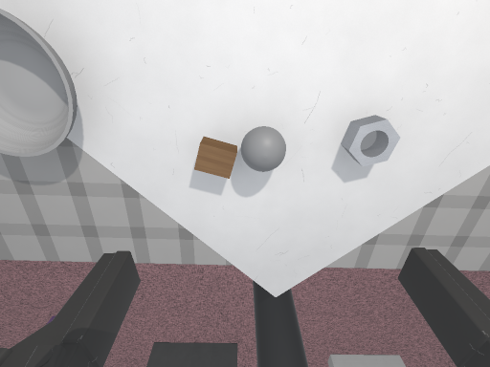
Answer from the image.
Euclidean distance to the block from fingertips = 13.2 centimetres
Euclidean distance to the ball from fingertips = 11.3 centimetres
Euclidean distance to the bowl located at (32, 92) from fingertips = 24.4 centimetres
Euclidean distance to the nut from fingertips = 18.4 centimetres
